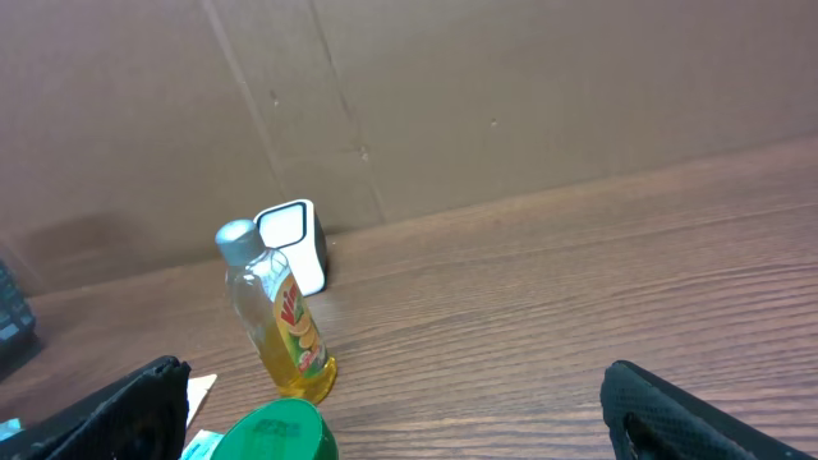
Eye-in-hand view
> Would the gripper's fingertips need to travel 10 cm or less in a straight line to reach the bottle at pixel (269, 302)?
no
> with the bottle as reference, is the green-lidded jar up or down in the image
down
> Camera stays still; the green-lidded jar moves. Right or left to be horizontally centred?
right
> Is the gripper's fingertip position past the green-lidded jar after moving 10 cm forward?
yes
